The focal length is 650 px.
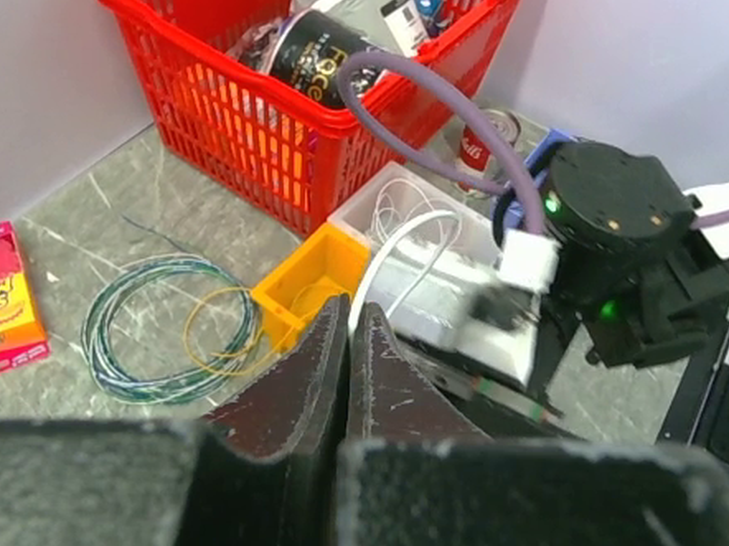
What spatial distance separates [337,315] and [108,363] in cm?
57.7

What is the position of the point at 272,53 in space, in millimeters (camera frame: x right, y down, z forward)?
(-86, -207, 600)

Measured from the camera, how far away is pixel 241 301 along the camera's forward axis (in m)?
0.71

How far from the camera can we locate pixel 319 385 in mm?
95

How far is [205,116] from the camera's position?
686 mm

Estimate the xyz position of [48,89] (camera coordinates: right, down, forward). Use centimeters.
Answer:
(-33.4, -19.4, 67.7)

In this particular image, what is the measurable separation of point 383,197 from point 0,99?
40.6 cm

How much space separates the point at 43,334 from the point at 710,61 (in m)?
0.82

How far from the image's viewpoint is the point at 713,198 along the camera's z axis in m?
0.35

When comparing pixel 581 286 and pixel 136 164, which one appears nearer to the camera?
pixel 581 286

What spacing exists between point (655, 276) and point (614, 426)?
398 mm

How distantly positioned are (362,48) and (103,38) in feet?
0.99

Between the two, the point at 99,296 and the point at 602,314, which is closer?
the point at 602,314

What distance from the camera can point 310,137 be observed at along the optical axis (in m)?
0.59

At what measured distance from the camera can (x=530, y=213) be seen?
23.0 centimetres

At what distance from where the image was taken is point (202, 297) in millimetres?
704

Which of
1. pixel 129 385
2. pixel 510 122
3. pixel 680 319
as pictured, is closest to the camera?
pixel 680 319

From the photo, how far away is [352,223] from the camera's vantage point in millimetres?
704

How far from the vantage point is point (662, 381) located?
707 millimetres

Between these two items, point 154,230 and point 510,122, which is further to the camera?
point 510,122

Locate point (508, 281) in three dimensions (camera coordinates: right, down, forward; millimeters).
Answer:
(50, 3, 223)

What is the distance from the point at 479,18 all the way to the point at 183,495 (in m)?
0.70

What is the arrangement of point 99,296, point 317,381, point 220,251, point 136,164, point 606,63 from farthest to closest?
point 606,63
point 136,164
point 220,251
point 99,296
point 317,381
